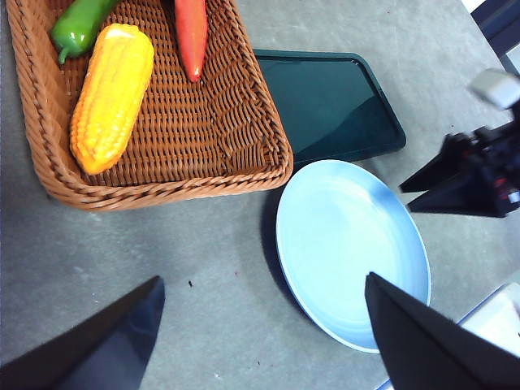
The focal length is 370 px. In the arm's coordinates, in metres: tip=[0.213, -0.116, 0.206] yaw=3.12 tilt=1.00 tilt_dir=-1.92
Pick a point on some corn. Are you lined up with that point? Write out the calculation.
Corn: at (116, 83)
Where the gripper would land if it went straight down: (151, 363)
Error right in the picture ≈ -0.070 m
Error up in the picture ≈ 0.184 m
Picture right, in the arm's axes = (cos(yaw), sin(yaw)) = (cos(3.12), sin(3.12)) = (-1.000, 0.022)
Picture up, in the arm's axes = (-sin(yaw), cos(yaw)) = (-0.022, -1.000)
Move = error right * picture right + error up * picture up = -0.070 * (-1.000, 0.022) + 0.184 * (-0.022, -1.000) = (0.066, -0.186) m
Goal = tip + move = (0.213, -0.116) + (0.066, -0.186) = (0.279, -0.302) m
Length of the move = sqrt(0.066^2 + (-0.186)^2) = 0.197 m
Lined up (within 0.02 m)? 0.197 >= 0.02, so no
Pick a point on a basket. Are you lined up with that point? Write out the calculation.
Basket: at (208, 138)
Where the gripper would land if it went straight down: (151, 363)
Error right in the picture ≈ 0.019 m
Error up in the picture ≈ 0.200 m
Picture right, in the arm's axes = (cos(yaw), sin(yaw)) = (cos(3.12), sin(3.12)) = (-1.000, 0.022)
Picture up, in the arm's axes = (-sin(yaw), cos(yaw)) = (-0.022, -1.000)
Move = error right * picture right + error up * picture up = 0.019 * (-1.000, 0.022) + 0.200 * (-0.022, -1.000) = (-0.023, -0.200) m
Goal = tip + move = (0.213, -0.116) + (-0.023, -0.200) = (0.190, -0.316) m
Length of the move = sqrt((-0.023)^2 + (-0.200)^2) = 0.201 m
Lined up (within 0.02 m)? 0.201 >= 0.02, so no
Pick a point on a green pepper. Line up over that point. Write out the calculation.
Green pepper: at (75, 32)
Where the gripper would land if it went straight down: (151, 363)
Error right in the picture ≈ -0.111 m
Error up in the picture ≈ 0.235 m
Picture right, in the arm's axes = (cos(yaw), sin(yaw)) = (cos(3.12), sin(3.12)) = (-1.000, 0.022)
Picture up, in the arm's axes = (-sin(yaw), cos(yaw)) = (-0.022, -1.000)
Move = error right * picture right + error up * picture up = -0.111 * (-1.000, 0.022) + 0.235 * (-0.022, -1.000) = (0.106, -0.237) m
Goal = tip + move = (0.213, -0.116) + (0.106, -0.237) = (0.319, -0.353) m
Length of the move = sqrt(0.106^2 + (-0.237)^2) = 0.260 m
Lined up before moving (within 0.02 m)? 0.260 >= 0.02, so no
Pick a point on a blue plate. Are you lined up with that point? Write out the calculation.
Blue plate: at (344, 227)
Where the gripper would land if it went straight down: (151, 363)
Error right in the picture ≈ 0.188 m
Error up in the picture ≈ 0.149 m
Picture right, in the arm's axes = (cos(yaw), sin(yaw)) = (cos(3.12), sin(3.12)) = (-1.000, 0.022)
Picture up, in the arm's axes = (-sin(yaw), cos(yaw)) = (-0.022, -1.000)
Move = error right * picture right + error up * picture up = 0.188 * (-1.000, 0.022) + 0.149 * (-0.022, -1.000) = (-0.191, -0.145) m
Goal = tip + move = (0.213, -0.116) + (-0.191, -0.145) = (0.022, -0.261) m
Length of the move = sqrt((-0.191)^2 + (-0.145)^2) = 0.240 m
Lined up (within 0.02 m)? 0.240 >= 0.02, so no
